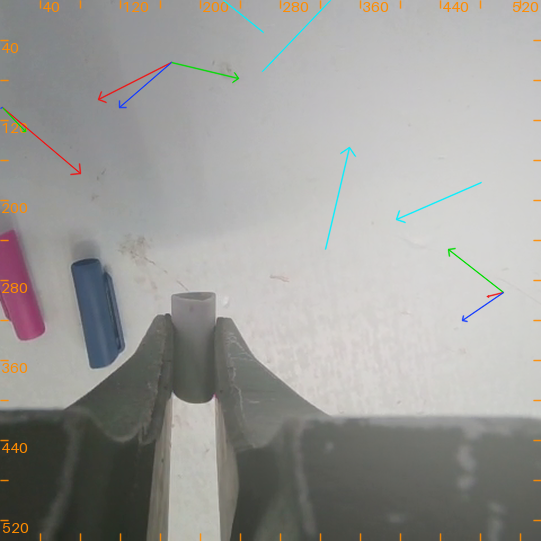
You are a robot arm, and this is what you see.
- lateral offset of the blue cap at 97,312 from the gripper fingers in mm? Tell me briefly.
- Looks like 37 mm to the left.
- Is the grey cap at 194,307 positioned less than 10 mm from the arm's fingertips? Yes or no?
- no
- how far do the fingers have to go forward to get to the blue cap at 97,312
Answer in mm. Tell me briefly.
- 22 mm from the fingertips.
